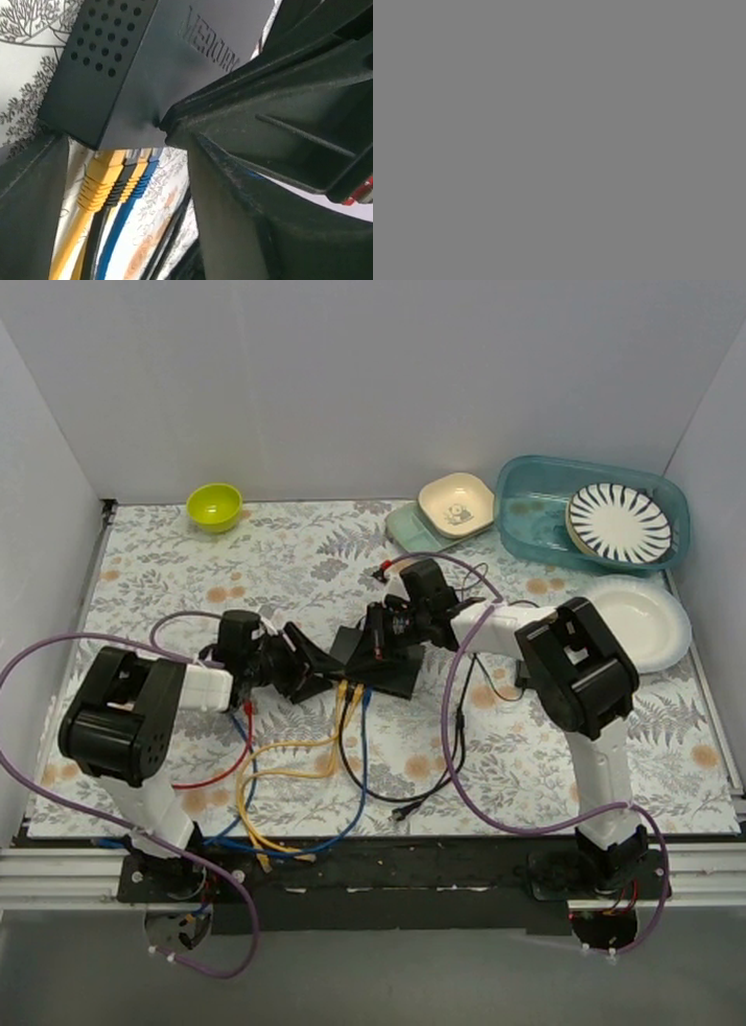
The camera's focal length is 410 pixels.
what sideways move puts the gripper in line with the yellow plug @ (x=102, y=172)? Left 0.3 inches.
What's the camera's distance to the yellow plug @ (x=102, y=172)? 6.4 inches.
